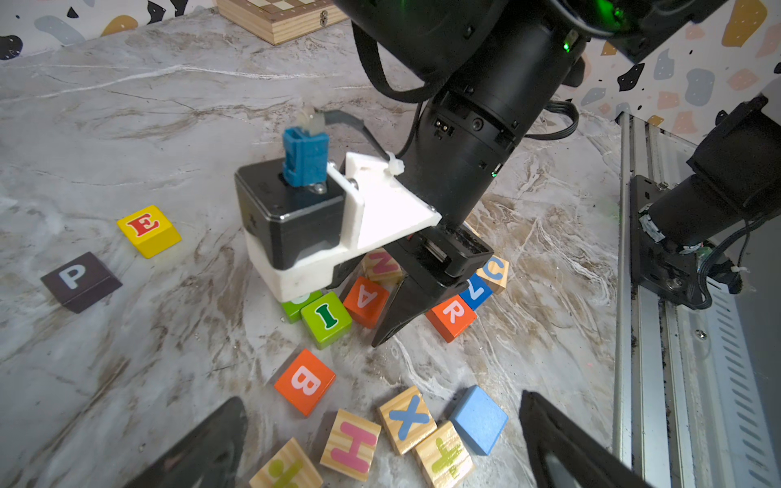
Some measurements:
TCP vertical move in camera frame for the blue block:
Down
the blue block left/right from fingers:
Right by 65 mm
